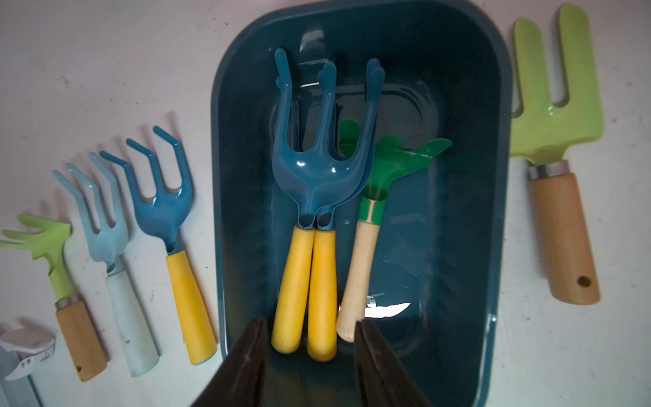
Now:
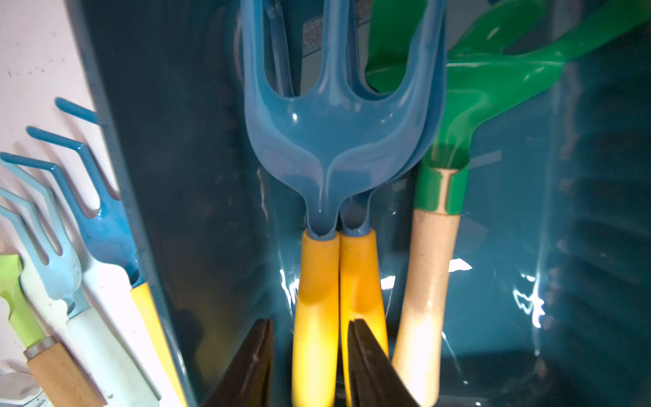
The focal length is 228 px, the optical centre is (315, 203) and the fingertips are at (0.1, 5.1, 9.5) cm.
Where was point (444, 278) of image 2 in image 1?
[369, 260]
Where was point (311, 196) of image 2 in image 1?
[302, 205]
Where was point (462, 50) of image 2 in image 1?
[382, 144]
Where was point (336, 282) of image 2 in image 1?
[310, 257]
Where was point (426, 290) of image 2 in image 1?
[359, 266]
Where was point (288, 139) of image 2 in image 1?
[293, 172]
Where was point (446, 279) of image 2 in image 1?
[371, 260]
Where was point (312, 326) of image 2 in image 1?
[293, 283]
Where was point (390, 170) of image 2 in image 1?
[345, 196]
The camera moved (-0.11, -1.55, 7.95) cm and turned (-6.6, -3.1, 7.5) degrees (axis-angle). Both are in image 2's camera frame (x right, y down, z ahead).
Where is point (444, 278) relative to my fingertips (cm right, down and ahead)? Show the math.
Same point in image 1: (369, 260)
Lens distortion: small
With the camera's turn undone = (369, 260) rotated by (6.6, 3.1, -7.5) degrees = (386, 225)
Disparity in x = 386 − 444 = -58 px
Pixels from centre = 386 − 315 = 71 px
Depth = (focal length × move right − pixels from centre × move ahead) ÷ disparity = (228 × (-0.11) − 71 × 7.95) ÷ (-58) = (-25.08 − 564.45) ÷ (-58) = -589.53 ÷ (-58) = 10.2 cm
Right of the camera ≈ 5.8 cm
Down from the camera ≈ 3.2 cm
Offset = (right, down, depth) − fingertips = (5.8, 3.2, 10.2) − (0.1, 5.1, 9.5) = (5.7, -1.9, 0.7) cm
Between the fingers? no
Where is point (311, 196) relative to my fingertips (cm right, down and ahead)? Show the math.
Same point in image 1: (302, 205)
Lens distortion: small, but non-square pixels can throw off triangulation
Estimated depth ≈ 9.6 cm
Right of the camera = (x − centre x) × depth ÷ focal length = (311 − 315) × 9.6 ÷ 228 = -0.2 cm
Down from the camera = (y − centre y) × depth ÷ focal length = (196 − 203) × 9.6 ÷ 228 = -0.3 cm
Offset = (right, down, depth) − fingertips = (-0.2, -0.3, 9.6) − (0.1, 5.1, 9.5) = (-0.3, -5.4, 0.1) cm
Between the fingers? no
